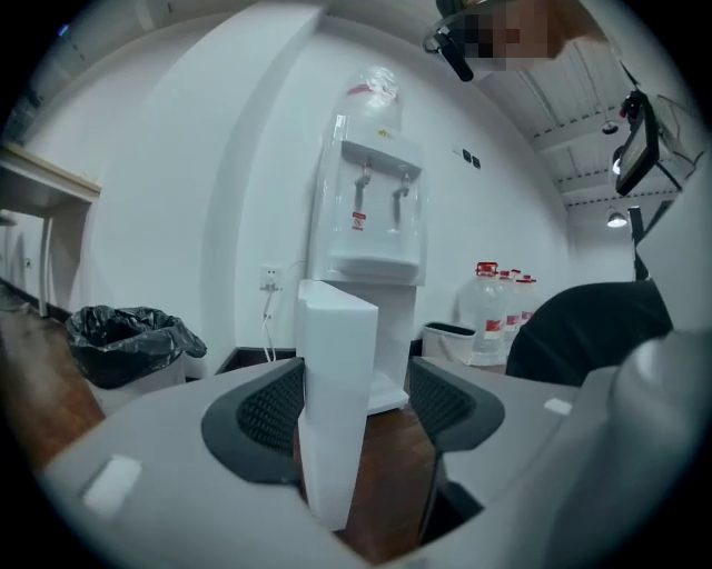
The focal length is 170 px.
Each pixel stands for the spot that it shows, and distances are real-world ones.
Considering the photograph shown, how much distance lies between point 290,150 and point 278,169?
109mm

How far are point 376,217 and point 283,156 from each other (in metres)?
0.537

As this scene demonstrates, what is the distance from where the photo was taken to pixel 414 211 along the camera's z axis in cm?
44.4

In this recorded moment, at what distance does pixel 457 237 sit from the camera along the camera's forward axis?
2.999ft

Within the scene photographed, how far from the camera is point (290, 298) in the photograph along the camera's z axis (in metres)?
0.627

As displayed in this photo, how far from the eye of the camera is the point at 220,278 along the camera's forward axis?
1.421ft

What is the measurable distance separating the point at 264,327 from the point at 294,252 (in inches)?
12.45

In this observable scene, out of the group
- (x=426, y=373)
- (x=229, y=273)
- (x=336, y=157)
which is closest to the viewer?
(x=426, y=373)

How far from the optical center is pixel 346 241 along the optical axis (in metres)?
0.387

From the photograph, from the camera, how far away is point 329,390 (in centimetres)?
8.0

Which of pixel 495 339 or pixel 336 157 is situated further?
pixel 495 339

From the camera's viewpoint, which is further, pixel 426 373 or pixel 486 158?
pixel 486 158

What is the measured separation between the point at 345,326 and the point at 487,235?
1.388 m

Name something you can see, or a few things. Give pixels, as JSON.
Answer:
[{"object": "door", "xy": [334, 368]}]

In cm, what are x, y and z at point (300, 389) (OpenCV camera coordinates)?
(-3.1, 5.8, 8.0)

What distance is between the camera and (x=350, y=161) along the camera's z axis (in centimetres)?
36.3

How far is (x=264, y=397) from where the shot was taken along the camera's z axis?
0.054 metres

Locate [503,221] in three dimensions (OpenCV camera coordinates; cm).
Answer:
(123.5, -51.8, 112.0)
